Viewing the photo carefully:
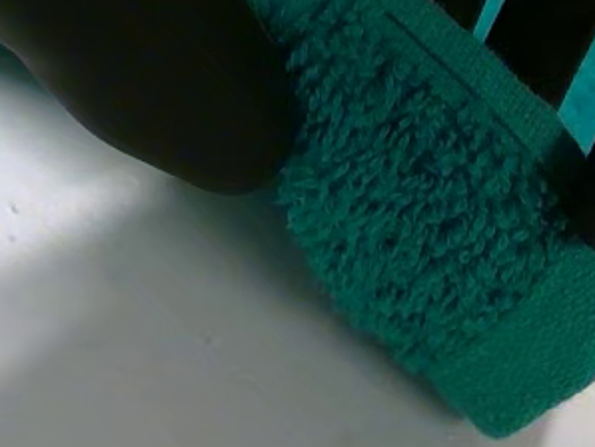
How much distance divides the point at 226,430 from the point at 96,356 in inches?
0.93

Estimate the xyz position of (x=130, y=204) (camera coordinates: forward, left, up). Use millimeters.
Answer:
(153, 31, 4)

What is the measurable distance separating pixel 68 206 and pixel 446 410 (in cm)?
7.8

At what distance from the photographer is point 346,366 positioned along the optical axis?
0.465ft

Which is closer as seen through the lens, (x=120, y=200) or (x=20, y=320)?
(x=20, y=320)

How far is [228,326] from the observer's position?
0.140m

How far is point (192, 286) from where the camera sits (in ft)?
0.472

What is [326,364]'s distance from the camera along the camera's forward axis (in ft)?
0.464

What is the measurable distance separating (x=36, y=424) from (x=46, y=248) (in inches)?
1.33

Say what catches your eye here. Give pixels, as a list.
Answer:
- doubled towel (422, 196)

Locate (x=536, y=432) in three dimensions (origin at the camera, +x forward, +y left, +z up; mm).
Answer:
(146, -46, -40)

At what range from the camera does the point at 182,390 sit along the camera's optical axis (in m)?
0.128

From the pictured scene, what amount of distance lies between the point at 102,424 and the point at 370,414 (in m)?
0.045

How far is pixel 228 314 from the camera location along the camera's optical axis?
14.2 centimetres

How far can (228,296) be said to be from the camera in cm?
14.5

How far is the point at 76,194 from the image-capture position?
0.150 m
